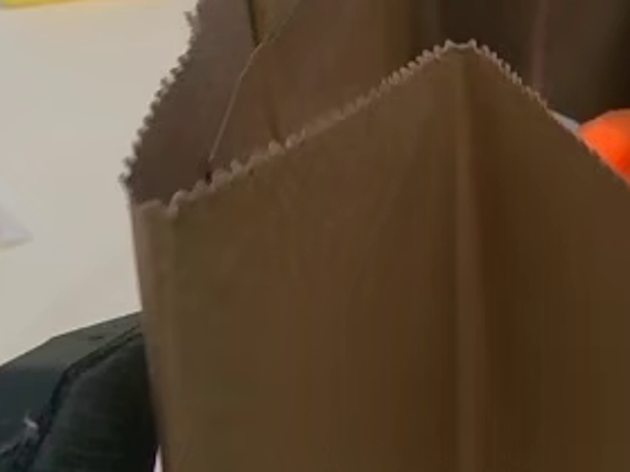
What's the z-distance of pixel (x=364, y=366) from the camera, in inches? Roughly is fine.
Approx. 4 in.
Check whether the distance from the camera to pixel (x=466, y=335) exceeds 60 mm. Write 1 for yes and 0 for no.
1
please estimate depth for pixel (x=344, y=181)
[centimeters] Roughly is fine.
Approx. 9 cm.
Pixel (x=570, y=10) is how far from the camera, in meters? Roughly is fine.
Approx. 0.18 m.
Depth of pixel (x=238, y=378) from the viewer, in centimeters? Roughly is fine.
Approx. 8 cm.
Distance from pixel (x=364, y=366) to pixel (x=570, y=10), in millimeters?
Approx. 117 mm.
